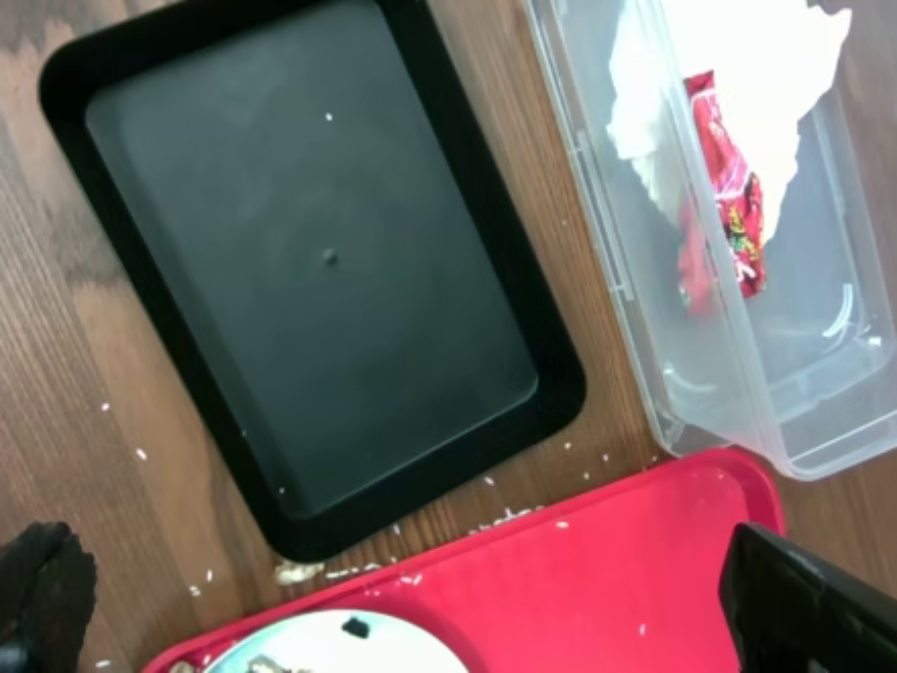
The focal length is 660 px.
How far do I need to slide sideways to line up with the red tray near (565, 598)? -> It comes to 9.7 cm right.
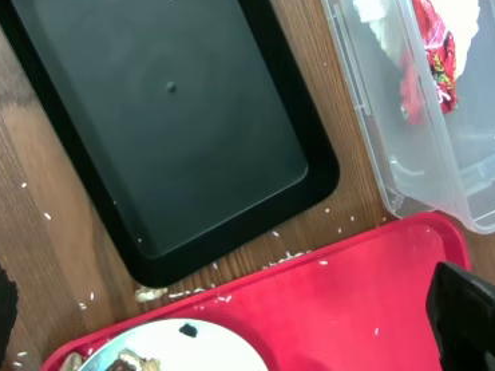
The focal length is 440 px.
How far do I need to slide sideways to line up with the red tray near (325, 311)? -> It comes to 9.7 cm right.
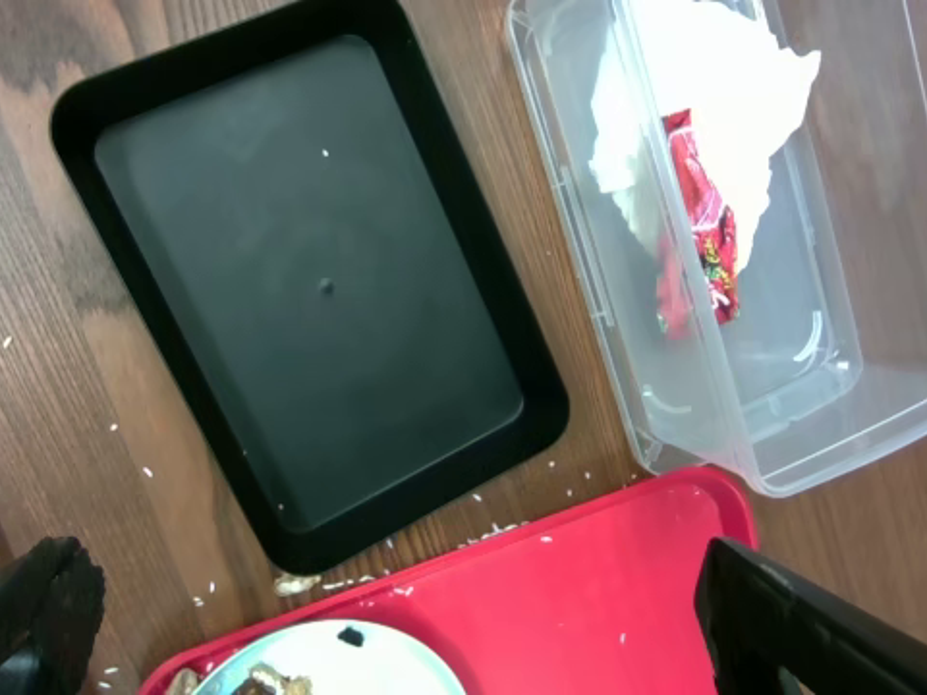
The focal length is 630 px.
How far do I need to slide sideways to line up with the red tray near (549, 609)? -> It comes to 9.7 cm right.
